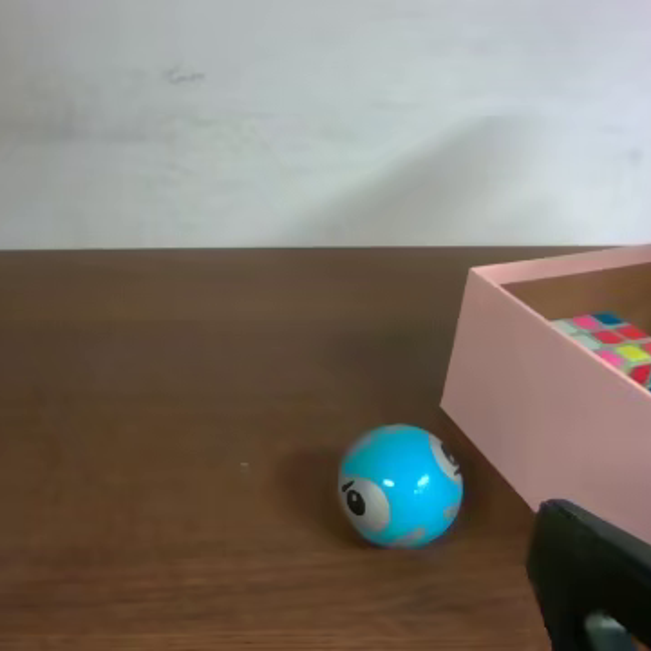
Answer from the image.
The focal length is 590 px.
Is the blue ball near (402, 481) more than 3 in in width?
Answer:
nope
Which horizontal direction must the multicoloured puzzle cube near (622, 344) itself travel to be centred in the picture?
Answer:
left
Horizontal position check: is the multicoloured puzzle cube near (622, 344) right or left of the blue ball near (402, 481) in the image?
Answer:
right
Relative to the photo, should the blue ball near (402, 481) be pushed down or up so it arrives at the multicoloured puzzle cube near (622, 344)?
Answer:
up
